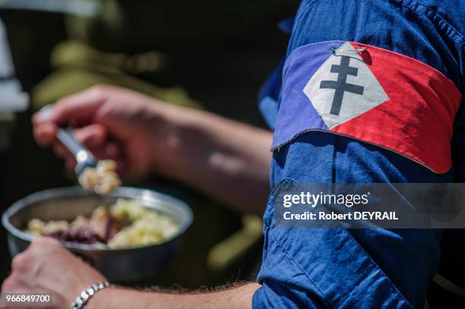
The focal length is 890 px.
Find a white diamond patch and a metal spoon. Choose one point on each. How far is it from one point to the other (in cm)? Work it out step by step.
White diamond patch: at (343, 87), depth ≈ 61.8 cm
Metal spoon: at (74, 149), depth ≈ 92.3 cm
Difference in the image plane ≈ 24.4 cm
Depth difference = 92.3 - 61.8 = 30.5 cm
Total distance = √(difference in the image plane² + depth difference²) = √(24.4² + 30.5²) = 39.1 cm
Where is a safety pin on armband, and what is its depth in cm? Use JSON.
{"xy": [348, 50], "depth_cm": 62.3}
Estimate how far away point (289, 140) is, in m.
0.634
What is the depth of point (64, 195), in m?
0.890
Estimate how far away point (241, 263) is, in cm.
126.3
